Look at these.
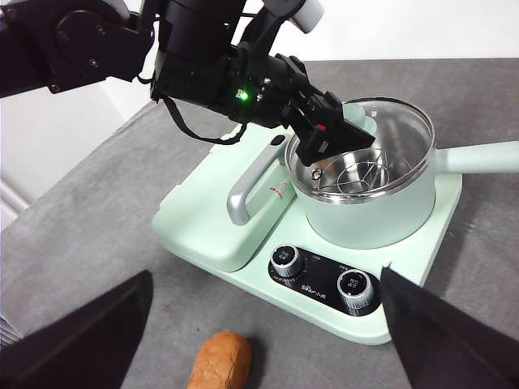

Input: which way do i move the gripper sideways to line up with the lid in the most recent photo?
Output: Right.
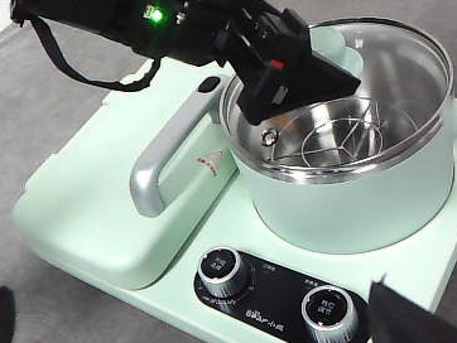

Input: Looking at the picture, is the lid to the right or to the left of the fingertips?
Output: Right.
